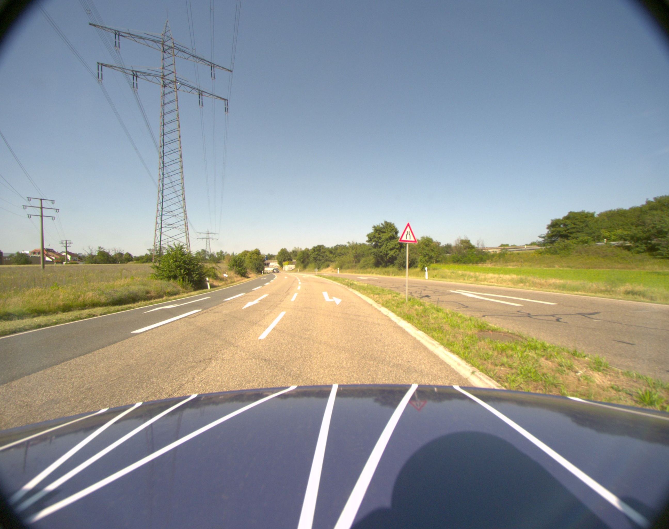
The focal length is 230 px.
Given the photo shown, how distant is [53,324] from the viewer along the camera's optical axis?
779 centimetres

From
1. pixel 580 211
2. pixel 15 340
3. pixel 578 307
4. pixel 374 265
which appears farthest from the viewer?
pixel 580 211

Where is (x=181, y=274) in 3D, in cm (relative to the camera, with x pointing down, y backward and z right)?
(65, -2030, -1331)

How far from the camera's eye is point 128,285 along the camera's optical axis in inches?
610

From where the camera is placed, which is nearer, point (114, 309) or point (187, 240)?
point (114, 309)

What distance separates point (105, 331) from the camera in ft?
22.4

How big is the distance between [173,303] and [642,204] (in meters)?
106

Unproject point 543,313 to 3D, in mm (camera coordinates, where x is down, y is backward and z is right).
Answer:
(1434, -7287, 6450)

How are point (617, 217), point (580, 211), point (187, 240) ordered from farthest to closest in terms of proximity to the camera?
point (580, 211)
point (617, 217)
point (187, 240)

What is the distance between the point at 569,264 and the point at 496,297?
129 ft

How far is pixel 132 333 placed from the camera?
6.58 meters

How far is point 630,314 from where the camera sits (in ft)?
22.3

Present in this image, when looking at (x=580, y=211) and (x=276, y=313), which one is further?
(x=580, y=211)

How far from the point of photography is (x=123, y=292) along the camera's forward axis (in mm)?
13247

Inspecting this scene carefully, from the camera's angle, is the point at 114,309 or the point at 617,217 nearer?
the point at 114,309

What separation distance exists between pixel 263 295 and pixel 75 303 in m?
8.23

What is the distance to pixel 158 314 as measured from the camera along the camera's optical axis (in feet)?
30.0

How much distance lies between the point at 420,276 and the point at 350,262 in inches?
1089

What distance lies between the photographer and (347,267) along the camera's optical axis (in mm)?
55444

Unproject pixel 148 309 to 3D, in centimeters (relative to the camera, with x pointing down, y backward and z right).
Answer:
(194, -1092, -870)

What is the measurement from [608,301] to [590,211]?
9052cm

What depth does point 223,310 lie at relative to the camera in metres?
9.68

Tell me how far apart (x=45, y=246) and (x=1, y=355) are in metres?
77.5
